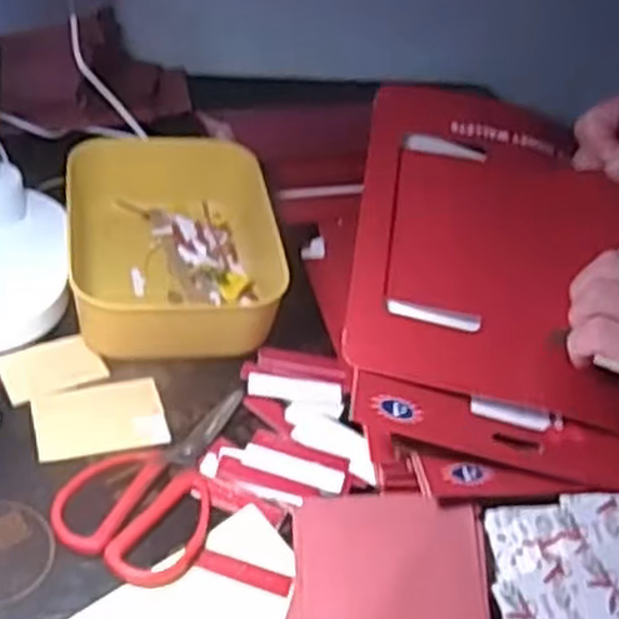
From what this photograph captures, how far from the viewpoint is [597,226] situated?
575 millimetres

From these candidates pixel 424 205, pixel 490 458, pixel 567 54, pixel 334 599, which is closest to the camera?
pixel 334 599

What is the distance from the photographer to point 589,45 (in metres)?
1.00

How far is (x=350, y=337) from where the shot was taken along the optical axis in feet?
1.64

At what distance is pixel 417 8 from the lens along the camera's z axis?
1.11m

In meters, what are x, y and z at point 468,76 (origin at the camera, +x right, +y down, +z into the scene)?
(0.193, -0.282, 1.100)

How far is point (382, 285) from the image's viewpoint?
20.63 inches

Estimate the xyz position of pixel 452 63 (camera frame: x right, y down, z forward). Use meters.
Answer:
(0.174, -0.301, 1.106)

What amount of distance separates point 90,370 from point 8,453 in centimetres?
7.9

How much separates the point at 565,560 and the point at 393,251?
7.81 inches

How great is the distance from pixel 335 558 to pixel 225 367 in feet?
0.55

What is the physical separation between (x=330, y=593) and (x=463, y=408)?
5.00 inches

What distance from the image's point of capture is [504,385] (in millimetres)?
516

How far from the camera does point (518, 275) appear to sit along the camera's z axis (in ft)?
1.83

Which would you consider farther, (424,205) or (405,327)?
(424,205)

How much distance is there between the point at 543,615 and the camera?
0.44 meters

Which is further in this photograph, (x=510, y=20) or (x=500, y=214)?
(x=510, y=20)

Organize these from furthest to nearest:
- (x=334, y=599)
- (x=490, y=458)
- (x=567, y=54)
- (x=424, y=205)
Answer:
1. (x=567, y=54)
2. (x=424, y=205)
3. (x=490, y=458)
4. (x=334, y=599)

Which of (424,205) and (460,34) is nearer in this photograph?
(424,205)

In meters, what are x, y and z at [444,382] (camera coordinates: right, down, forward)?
(0.075, 0.040, 0.504)

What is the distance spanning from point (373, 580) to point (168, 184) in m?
0.38

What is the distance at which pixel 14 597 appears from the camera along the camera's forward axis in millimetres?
442

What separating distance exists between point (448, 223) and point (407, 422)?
146 millimetres
